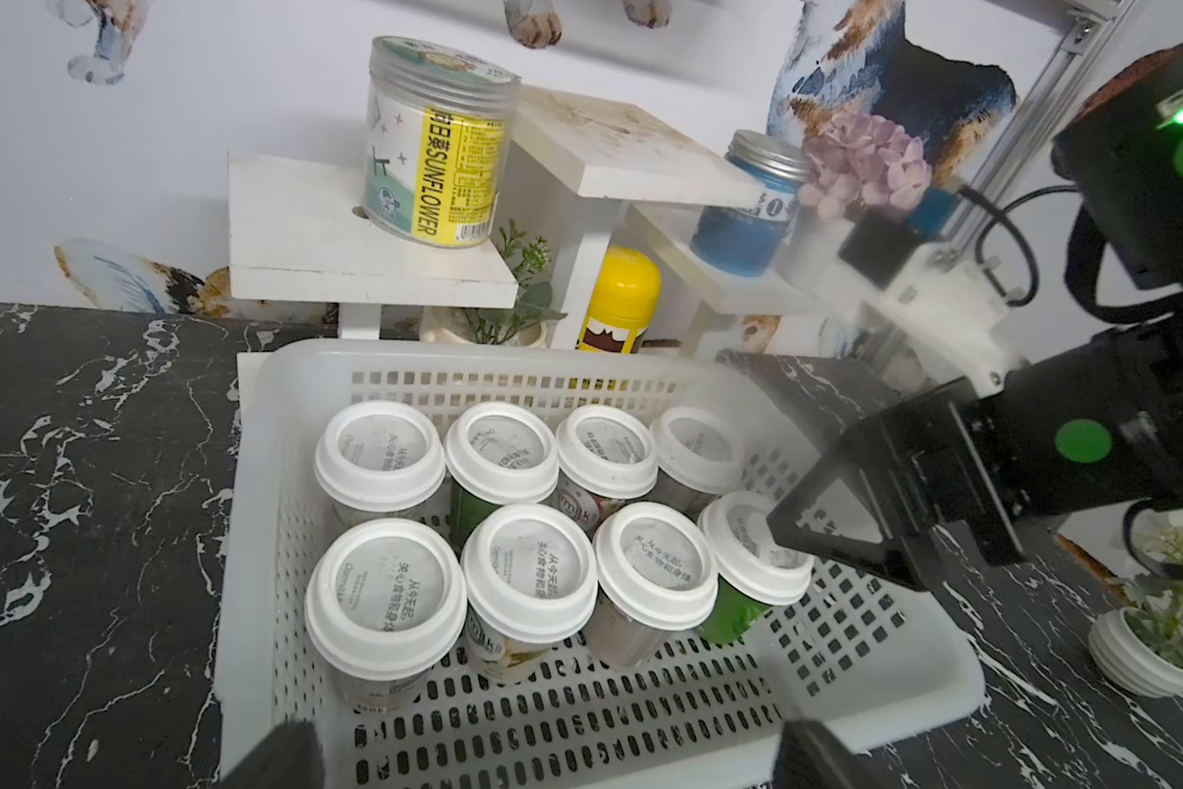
the yogurt cup near x=388, y=587 est. width (m): 0.066
range the basket near x=493, y=772 to the yogurt cup near x=388, y=587 (m): 0.106
depth reading for the yogurt cup near x=388, y=587 (m): 0.267
the basket near x=493, y=772 camera depth (m): 0.292
